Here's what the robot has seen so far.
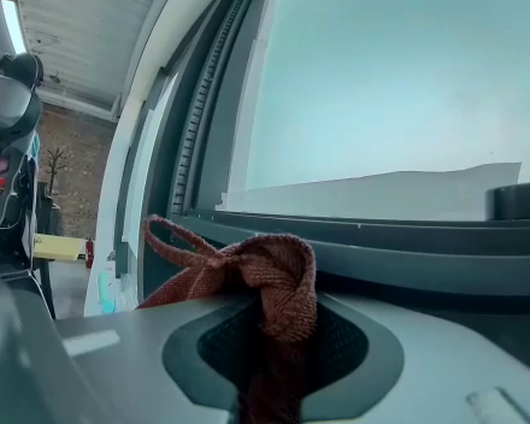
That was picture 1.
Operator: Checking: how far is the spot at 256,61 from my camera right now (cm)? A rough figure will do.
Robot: 31
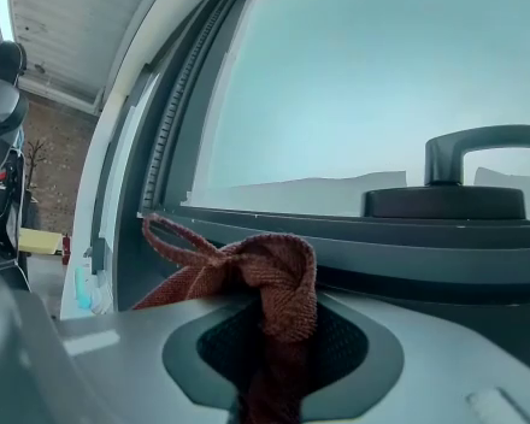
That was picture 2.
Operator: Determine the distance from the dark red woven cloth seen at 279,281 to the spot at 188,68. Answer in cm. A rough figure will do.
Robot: 46
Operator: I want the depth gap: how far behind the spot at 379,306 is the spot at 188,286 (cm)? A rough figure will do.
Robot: 3
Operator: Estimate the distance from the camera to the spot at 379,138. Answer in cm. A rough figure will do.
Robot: 15
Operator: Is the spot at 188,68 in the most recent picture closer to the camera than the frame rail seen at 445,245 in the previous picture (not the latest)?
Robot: no
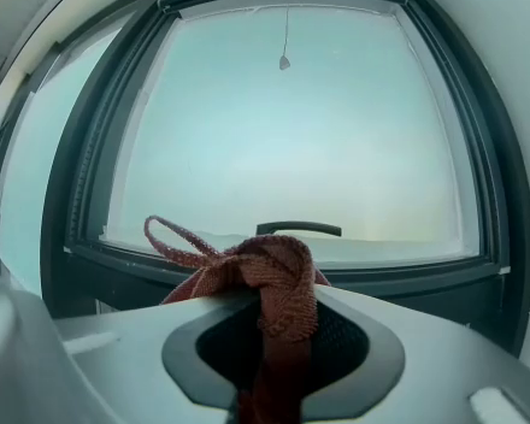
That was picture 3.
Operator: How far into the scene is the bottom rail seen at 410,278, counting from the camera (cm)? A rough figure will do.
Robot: 19
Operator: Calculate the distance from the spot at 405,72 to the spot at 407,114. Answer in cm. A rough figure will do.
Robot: 14
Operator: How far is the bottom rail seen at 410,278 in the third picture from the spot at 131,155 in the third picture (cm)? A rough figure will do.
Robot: 59
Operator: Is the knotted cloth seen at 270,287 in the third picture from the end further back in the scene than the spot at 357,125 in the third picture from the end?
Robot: no
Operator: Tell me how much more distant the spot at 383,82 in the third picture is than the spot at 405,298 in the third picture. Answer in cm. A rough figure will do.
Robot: 11
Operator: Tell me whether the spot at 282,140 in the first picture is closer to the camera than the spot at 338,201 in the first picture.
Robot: no
